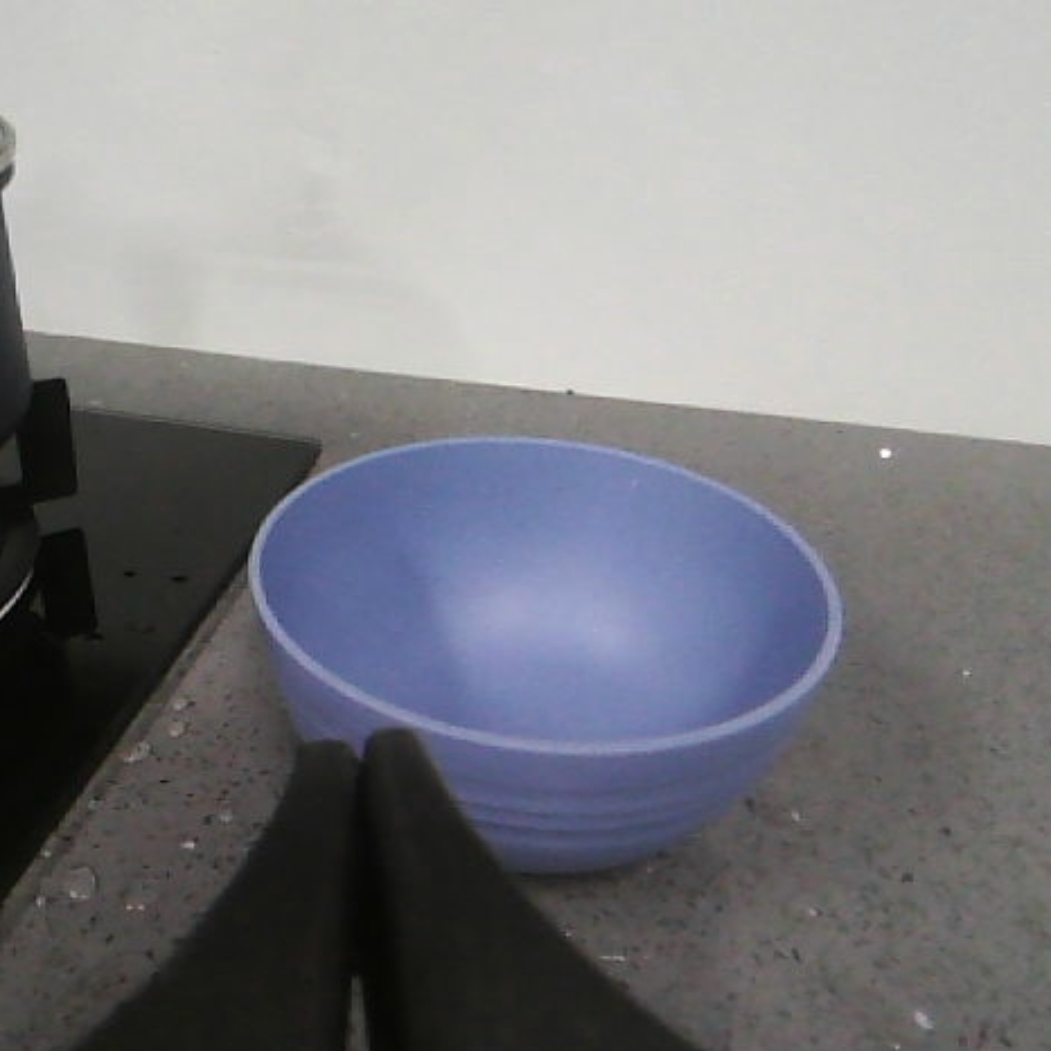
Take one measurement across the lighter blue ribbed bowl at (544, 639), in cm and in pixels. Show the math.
Real span ≈ 14.5 cm
Opposite edges: (308, 481), (765, 767)
Span in the image = √((765 − 308)² + (767 − 481)²) = 539 px
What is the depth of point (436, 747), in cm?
22.7
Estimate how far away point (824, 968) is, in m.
0.27
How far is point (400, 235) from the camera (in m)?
0.57
